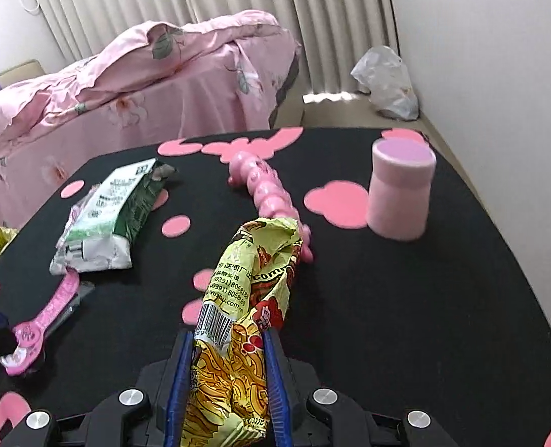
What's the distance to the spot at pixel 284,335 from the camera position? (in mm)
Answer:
Estimated at 174 mm.
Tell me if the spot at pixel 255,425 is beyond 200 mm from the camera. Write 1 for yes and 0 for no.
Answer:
0
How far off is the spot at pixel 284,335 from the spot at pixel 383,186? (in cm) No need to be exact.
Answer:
Just about 13 cm.
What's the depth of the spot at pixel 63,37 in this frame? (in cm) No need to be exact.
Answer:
Approximately 199 cm.
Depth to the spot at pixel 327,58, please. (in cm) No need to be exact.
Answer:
The depth is 200 cm.
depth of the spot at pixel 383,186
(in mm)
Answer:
221 mm.
